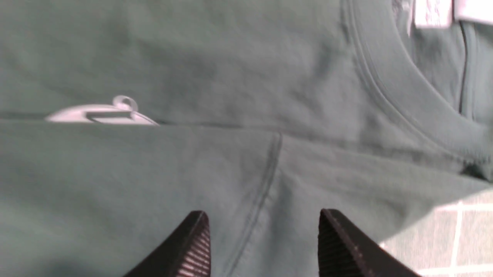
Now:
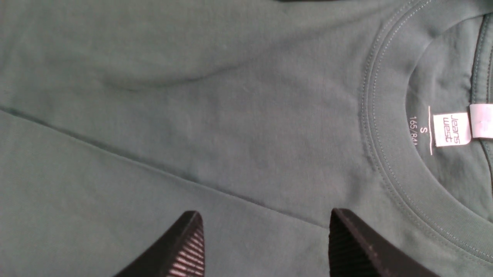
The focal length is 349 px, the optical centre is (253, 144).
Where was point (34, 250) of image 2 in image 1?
out of view
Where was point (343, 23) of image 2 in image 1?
out of view
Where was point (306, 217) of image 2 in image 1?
[266, 89]
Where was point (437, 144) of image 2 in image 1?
[416, 23]
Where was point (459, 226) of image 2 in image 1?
[426, 113]
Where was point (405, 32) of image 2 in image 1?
out of view
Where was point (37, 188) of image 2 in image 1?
out of view
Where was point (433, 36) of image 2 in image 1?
out of view
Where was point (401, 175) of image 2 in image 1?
[375, 51]
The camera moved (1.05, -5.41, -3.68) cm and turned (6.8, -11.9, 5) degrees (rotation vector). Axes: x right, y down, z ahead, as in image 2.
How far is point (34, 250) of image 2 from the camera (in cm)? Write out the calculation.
Same point in image 1: out of view, so can't triangulate
Depth ≈ 21.9 cm
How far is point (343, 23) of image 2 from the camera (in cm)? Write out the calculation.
Same point in image 1: out of view, so can't triangulate
Depth ≈ 21.7 cm
